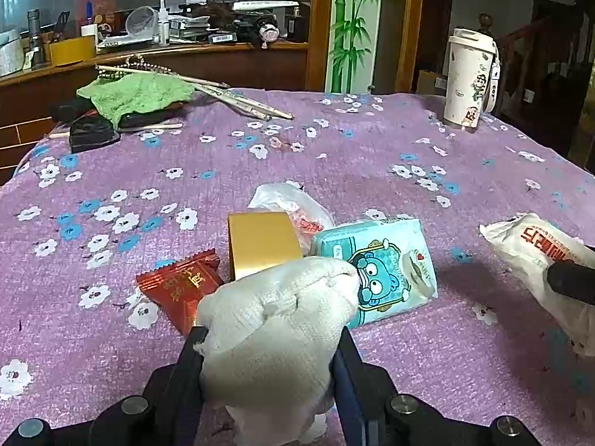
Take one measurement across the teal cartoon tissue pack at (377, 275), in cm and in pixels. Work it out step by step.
True size: about 5.9 cm
Endpoints: (361, 221), (389, 316)
Size in pixels = sqrt((389 - 361)^2 + (316 - 221)^2) = 99 px
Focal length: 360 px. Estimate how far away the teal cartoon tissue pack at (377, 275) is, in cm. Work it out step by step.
Depth = focal length * true size / size in pixels = 360 * 5.9 / 99 = 21.5 cm
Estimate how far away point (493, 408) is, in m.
0.154
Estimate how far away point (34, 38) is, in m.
0.647
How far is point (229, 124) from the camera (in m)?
0.476
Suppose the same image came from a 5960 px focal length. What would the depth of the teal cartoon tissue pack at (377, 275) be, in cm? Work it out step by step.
Depth = focal length * true size / size in pixels = 5960 * 5.9 / 99 = 355.2 cm
